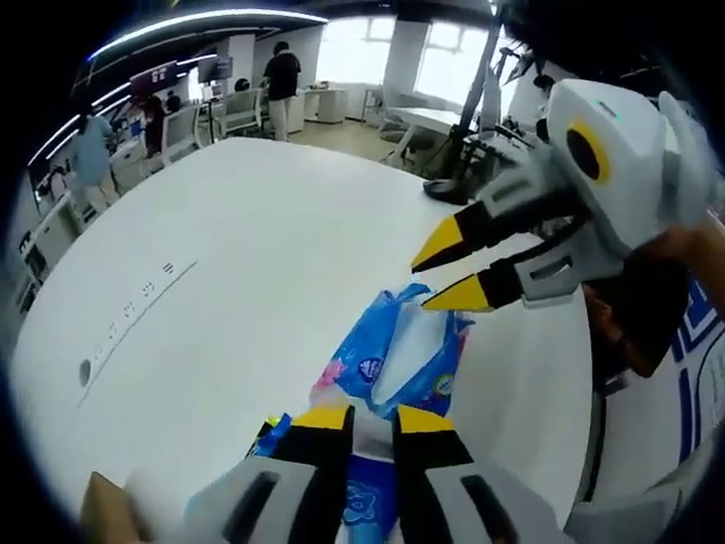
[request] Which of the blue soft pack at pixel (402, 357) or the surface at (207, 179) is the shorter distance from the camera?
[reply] blue soft pack at pixel (402, 357)
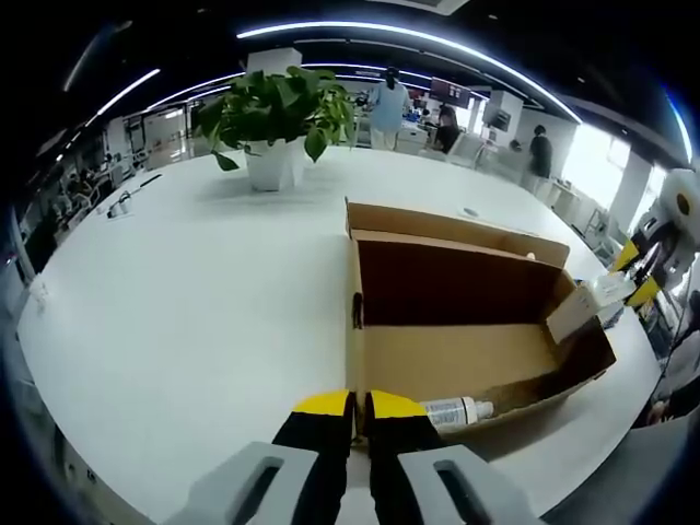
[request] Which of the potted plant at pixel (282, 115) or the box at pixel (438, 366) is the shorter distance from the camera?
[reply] box
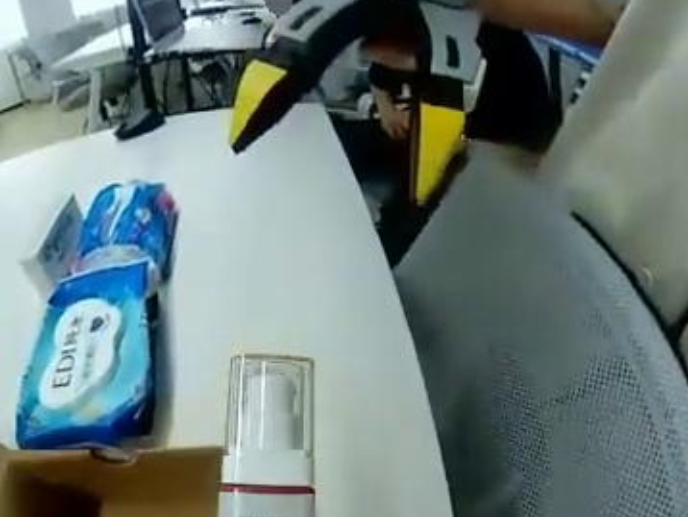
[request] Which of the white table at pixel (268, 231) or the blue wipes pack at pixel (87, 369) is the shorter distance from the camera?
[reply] blue wipes pack
